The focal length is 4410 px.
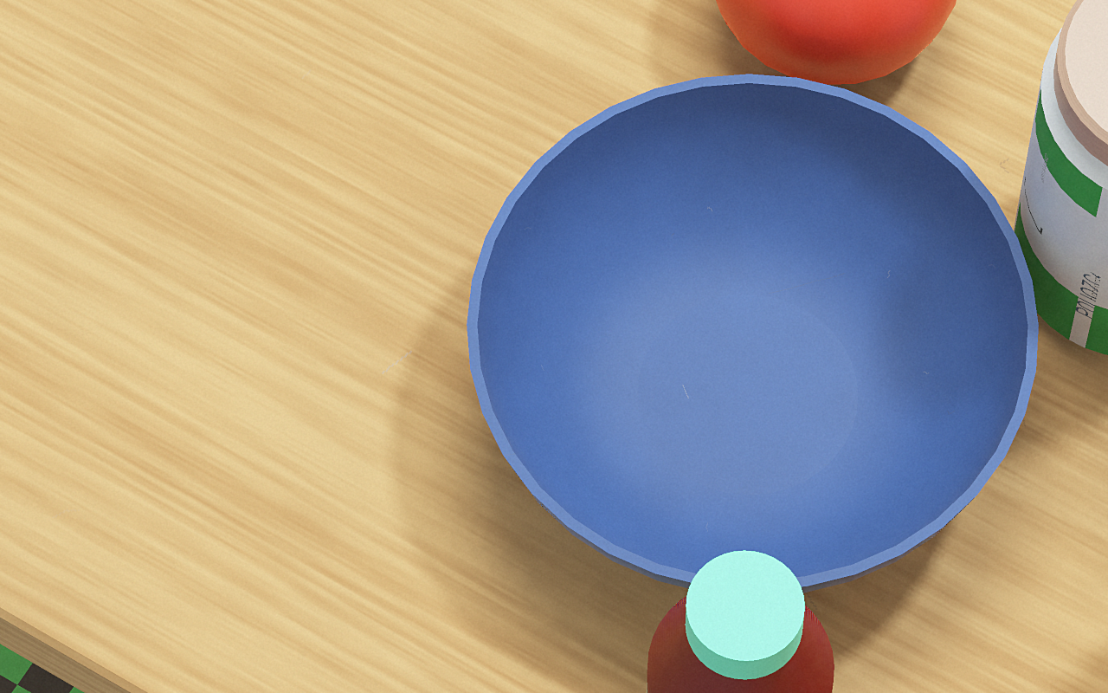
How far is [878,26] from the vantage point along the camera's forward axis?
1288mm

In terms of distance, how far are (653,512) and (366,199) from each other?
13.6cm

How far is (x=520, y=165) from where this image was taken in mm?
1328

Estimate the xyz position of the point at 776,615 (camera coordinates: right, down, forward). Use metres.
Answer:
(0.056, 0.068, 1.114)

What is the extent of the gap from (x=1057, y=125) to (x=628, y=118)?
5.34 inches

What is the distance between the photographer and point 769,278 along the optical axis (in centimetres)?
130.5

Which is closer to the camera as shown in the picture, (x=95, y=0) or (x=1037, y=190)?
(x=1037, y=190)

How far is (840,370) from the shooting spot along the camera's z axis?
1.293 meters

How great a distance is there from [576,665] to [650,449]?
0.069m

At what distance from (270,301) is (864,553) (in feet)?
0.646

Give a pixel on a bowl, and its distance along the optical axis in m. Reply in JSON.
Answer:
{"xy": [752, 330], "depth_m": 1.299}

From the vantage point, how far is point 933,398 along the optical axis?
4.200ft

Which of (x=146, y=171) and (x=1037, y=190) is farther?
(x=146, y=171)

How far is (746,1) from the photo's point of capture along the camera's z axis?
50.98 inches

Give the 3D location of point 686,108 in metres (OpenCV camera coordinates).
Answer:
(0.039, -0.069, 1.287)

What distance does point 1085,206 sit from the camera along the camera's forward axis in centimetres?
122.2

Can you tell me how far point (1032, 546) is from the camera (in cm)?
127.3
